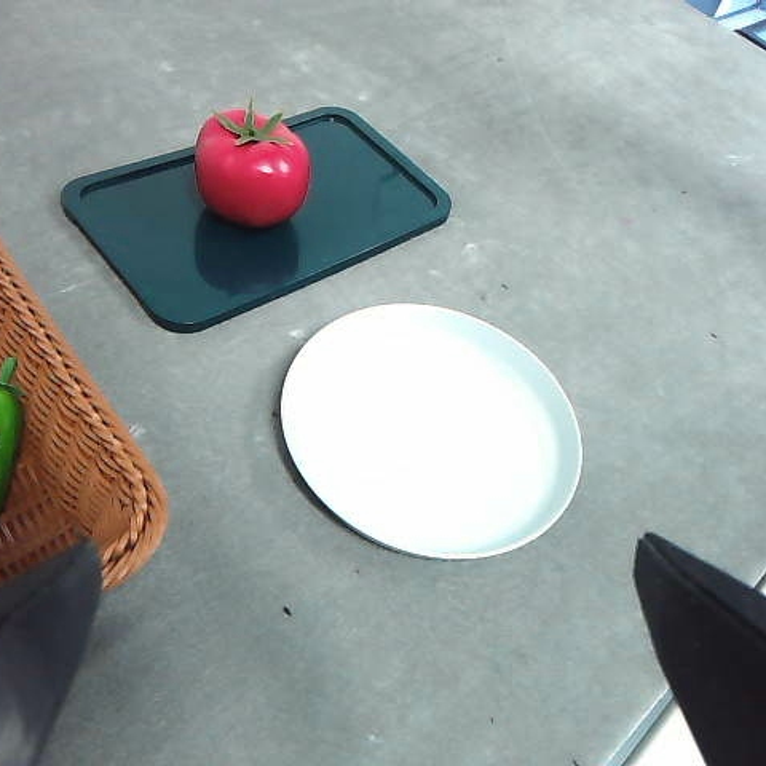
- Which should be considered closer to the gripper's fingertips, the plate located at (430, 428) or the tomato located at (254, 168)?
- the plate
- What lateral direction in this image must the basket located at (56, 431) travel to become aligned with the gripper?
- right
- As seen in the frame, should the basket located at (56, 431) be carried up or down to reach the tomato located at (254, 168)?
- up
